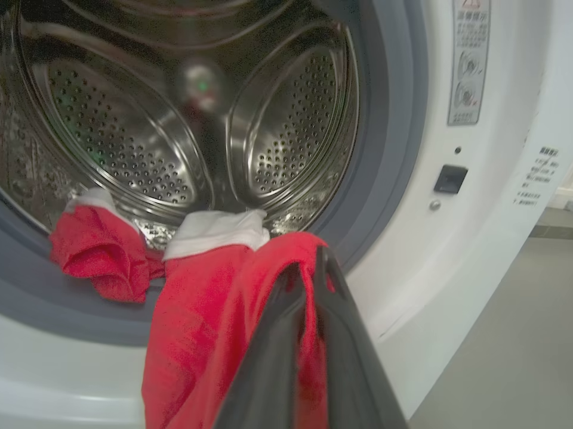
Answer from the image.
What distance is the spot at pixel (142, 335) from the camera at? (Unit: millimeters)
220 mm
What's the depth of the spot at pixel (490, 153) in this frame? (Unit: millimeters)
185 mm
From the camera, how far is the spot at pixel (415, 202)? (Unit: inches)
7.8 in
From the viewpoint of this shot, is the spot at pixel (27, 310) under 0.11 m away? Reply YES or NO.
NO
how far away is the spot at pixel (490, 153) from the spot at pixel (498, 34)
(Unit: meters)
0.072 m
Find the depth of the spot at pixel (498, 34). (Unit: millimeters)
152 mm
